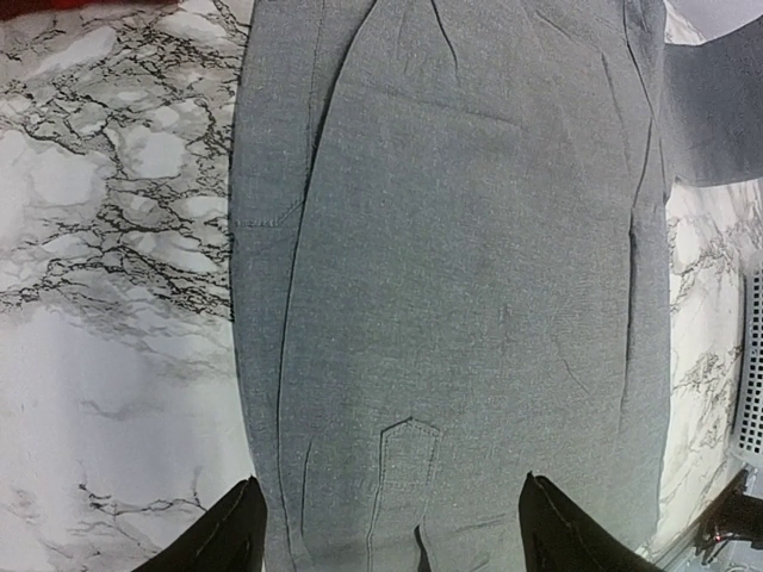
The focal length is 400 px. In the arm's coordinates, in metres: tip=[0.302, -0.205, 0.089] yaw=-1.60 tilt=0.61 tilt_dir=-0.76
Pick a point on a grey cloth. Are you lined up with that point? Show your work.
Grey cloth: pixel (454, 166)
Where the gripper would land if lowered vertically: (313, 420)
Gap right in the picture ≈ 0.075 m
Gap up in the picture ≈ 0.119 m
Picture right, in the arm's axes = (cos(yaw), sin(yaw)) = (cos(-1.60), sin(-1.60)) = (-0.029, -1.000)
Picture up, in the arm's axes = (-sin(yaw), cos(yaw)) = (1.000, -0.029)
Move = gap right × picture right + gap up × picture up = 0.075 × (-0.029, -1.000) + 0.119 × (1.000, -0.029) = (0.117, -0.078) m
New position = tip + move = (0.302, -0.205) + (0.117, -0.078) = (0.419, -0.283) m
Distance to move = √(0.117² + (-0.078)²) = 0.141 m
Lined up (within 0.02 m)? 0.141 ≥ 0.02, so no
